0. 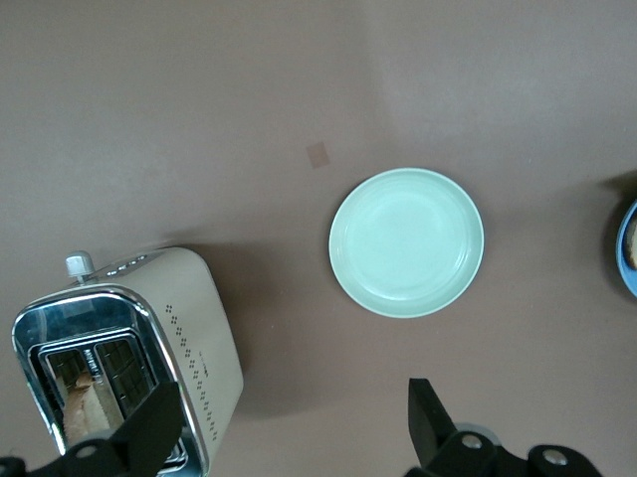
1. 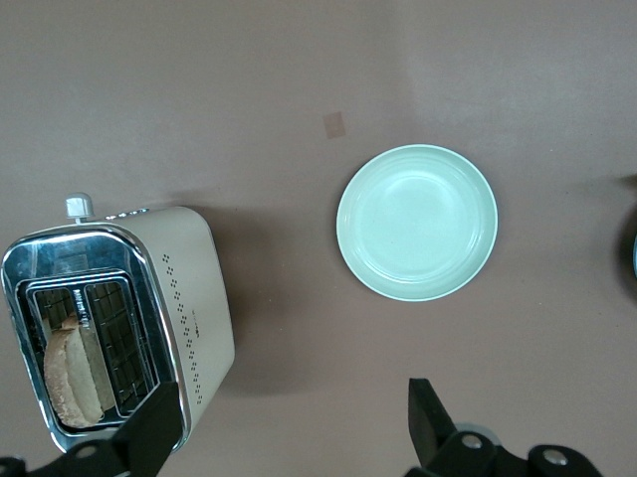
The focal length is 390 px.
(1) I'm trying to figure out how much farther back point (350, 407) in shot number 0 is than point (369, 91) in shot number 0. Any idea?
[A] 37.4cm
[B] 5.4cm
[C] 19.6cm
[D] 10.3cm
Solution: D
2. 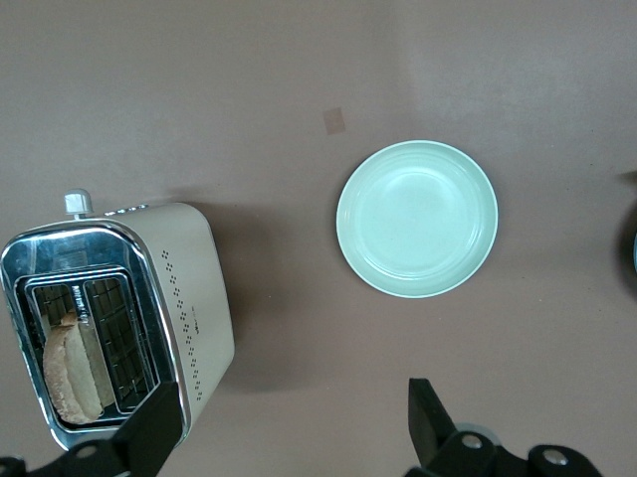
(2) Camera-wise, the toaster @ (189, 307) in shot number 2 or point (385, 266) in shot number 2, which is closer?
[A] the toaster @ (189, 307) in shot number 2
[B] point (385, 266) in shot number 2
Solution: A
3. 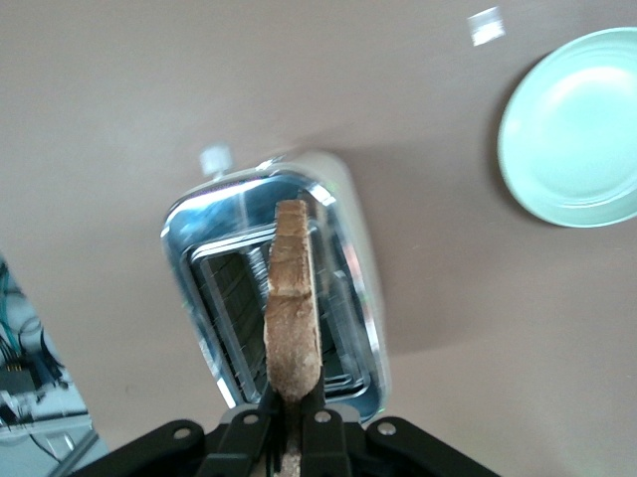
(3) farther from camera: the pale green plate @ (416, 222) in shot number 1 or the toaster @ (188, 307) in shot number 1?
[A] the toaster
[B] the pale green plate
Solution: B
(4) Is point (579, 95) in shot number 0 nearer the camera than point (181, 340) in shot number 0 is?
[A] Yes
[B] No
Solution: B
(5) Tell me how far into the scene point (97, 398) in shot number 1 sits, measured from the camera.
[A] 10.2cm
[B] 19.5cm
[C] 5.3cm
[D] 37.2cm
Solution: D
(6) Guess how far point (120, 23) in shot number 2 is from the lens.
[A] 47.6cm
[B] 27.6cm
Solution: A
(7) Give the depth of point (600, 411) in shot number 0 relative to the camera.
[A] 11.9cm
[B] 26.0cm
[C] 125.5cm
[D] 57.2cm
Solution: D
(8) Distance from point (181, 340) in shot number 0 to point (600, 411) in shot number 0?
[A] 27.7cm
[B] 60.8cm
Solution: B
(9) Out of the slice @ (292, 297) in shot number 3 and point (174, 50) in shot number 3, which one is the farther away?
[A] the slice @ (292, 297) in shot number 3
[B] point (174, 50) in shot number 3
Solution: B
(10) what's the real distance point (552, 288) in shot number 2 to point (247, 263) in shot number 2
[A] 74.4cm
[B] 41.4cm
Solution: B
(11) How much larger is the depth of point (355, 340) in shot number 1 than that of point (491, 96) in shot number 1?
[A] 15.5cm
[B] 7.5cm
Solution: B
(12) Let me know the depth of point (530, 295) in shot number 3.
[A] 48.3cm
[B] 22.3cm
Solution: A
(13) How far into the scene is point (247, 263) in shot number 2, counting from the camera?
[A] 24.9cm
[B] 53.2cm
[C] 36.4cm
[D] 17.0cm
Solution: B
